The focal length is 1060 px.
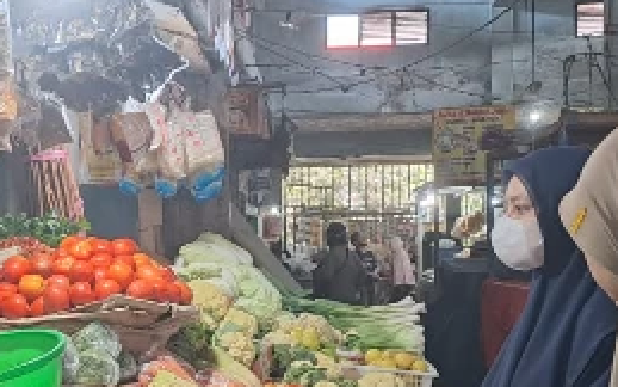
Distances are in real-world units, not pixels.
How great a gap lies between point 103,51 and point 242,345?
200cm

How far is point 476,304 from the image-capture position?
11190 mm

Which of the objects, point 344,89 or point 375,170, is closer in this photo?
point 344,89

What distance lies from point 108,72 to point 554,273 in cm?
353

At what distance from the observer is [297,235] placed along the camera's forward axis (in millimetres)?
29065

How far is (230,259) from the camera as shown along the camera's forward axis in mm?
9235

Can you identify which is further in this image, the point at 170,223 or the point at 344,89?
the point at 344,89

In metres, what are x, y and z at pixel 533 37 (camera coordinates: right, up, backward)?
(3.55, 2.47, -17.86)

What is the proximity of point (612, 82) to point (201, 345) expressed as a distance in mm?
6359

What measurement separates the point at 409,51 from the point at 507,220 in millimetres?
14805

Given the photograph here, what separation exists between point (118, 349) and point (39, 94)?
321 cm

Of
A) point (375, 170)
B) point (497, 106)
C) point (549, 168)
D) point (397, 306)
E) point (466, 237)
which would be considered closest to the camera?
point (549, 168)

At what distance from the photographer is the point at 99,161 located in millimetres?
8447

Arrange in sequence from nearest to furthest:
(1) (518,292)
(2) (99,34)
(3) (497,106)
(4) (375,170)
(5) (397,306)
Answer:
(2) (99,34) → (1) (518,292) → (5) (397,306) → (3) (497,106) → (4) (375,170)

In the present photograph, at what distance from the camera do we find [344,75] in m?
18.4

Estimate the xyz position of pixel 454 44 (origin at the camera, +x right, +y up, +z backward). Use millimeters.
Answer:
(2369, 2439, -18293)

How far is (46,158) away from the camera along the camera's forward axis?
388 inches

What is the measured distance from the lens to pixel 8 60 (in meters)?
5.23

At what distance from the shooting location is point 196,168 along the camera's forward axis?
8266 millimetres

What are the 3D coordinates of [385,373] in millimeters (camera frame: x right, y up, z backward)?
(521, -1235, -7303)

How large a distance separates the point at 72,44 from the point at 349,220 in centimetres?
2260

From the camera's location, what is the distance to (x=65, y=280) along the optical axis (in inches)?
196
